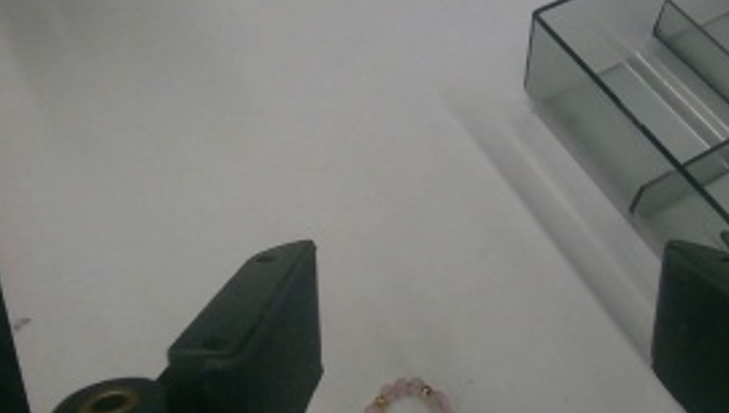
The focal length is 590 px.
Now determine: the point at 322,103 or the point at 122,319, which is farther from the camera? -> the point at 322,103
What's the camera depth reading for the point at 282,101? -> ~233 millimeters
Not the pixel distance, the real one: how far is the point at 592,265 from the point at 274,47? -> ~154 millimeters
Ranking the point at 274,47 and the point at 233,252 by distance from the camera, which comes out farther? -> the point at 274,47
